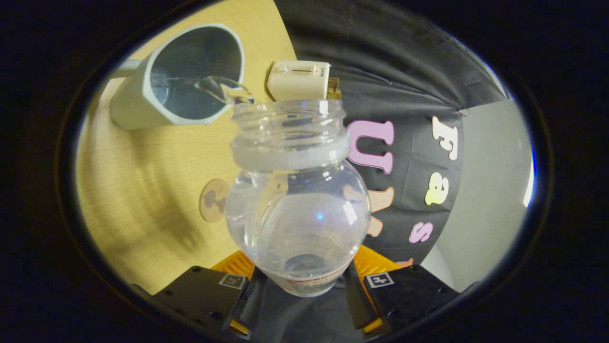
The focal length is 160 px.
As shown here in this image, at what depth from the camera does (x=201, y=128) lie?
17.3 centimetres

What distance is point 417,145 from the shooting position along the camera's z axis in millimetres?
799

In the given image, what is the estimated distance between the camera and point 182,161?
0.149 meters

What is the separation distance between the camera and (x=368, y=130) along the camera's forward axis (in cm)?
81.8

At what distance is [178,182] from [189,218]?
6.6 centimetres

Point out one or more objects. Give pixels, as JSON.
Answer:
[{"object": "tilted clear bottle", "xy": [297, 209]}, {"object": "cup", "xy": [142, 102]}]

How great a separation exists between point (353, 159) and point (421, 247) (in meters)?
1.006

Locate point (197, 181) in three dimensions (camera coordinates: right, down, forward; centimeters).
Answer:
(-16.2, 0.6, 18.6)

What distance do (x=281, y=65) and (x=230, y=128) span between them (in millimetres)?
249

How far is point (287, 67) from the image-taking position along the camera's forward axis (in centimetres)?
30.7

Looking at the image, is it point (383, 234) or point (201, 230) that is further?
point (383, 234)

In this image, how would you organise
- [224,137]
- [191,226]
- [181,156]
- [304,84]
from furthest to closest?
[304,84] → [224,137] → [191,226] → [181,156]

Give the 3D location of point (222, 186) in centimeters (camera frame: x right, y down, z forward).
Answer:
(-16.1, 1.9, 26.3)

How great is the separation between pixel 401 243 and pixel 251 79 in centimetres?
125.9

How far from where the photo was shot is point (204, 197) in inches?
8.15

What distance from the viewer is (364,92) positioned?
796 mm

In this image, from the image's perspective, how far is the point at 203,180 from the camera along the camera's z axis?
0.202 m

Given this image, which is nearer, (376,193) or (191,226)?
(191,226)
